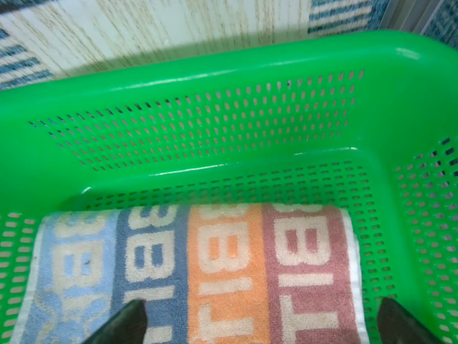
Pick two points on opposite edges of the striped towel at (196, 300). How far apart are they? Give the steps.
Real size ≈ 25.7 cm
Opposite edges: (24, 300), (361, 300)
Size in the image = 361 − 24 = 337 px
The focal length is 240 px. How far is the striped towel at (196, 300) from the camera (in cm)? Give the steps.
Depth = focal length × real size ÷ size in the image = 240 × 25.7 ÷ 337 = 18.3 cm
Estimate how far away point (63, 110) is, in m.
0.170
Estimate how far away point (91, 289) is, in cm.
19.5
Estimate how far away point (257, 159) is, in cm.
23.3
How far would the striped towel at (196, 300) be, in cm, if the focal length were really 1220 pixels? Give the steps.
Depth = focal length × real size ÷ size in the image = 1220 × 25.7 ÷ 337 = 93.0 cm
